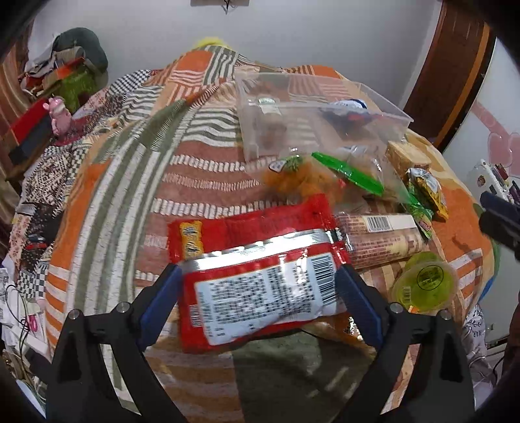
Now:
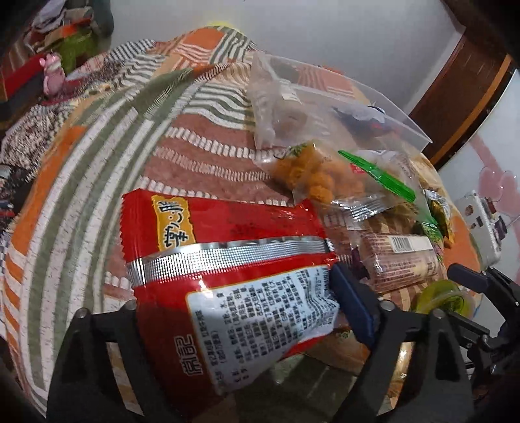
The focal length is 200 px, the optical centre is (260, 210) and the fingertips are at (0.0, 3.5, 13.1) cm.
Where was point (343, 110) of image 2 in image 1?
[324, 108]
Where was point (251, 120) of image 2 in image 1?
[240, 137]
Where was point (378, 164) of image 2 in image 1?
[349, 162]
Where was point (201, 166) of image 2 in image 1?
[202, 183]
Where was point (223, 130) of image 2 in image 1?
[217, 150]
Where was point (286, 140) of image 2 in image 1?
[270, 149]
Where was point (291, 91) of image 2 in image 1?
[272, 105]
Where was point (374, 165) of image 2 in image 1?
[345, 163]
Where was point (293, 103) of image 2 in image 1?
[273, 116]
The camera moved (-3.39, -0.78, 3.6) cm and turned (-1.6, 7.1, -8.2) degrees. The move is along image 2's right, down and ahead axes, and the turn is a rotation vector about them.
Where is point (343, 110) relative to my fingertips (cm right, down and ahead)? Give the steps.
Match in image 1: (324, 108)
Lens distortion: too large to triangulate
Depth by eye ≈ 16.7 cm
Right of the camera ≈ 8.1 cm
Down from the camera ≈ -9.8 cm
From the fingertips = (right, down, depth) - fingertips = (8.1, -9.8, 16.7) - (0.0, 3.5, 13.1) = (8.1, -13.3, 3.6) cm
Would the fingertips close on that exact spot? no
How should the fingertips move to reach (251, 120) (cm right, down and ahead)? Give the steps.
Match in image 1: (240, 137)
Lens distortion: small
Corrected for the turn = (240, 137) rotated by (1.6, -7.1, 8.2) degrees = (226, 125)
Disparity in x = 226 - 251 = -25 px
Pixels from centre = 226 - 260 = -34 px
Depth = (focal length × move right - pixels from centre × move ahead) / disparity = (200 × (-3.39) - (-34) × 3.6) / (-25) = (-678 - (-122.4)) / (-25) = -555.6 / (-25) = 22.2 cm
Right of the camera ≈ -1.1 cm
Down from the camera ≈ -10.7 cm
From the fingertips = (right, down, depth) - fingertips = (-1.1, -10.7, 22.2) - (0.0, 3.5, 13.1) = (-1.1, -14.2, 9.1) cm
Would the fingertips close on that exact spot? no
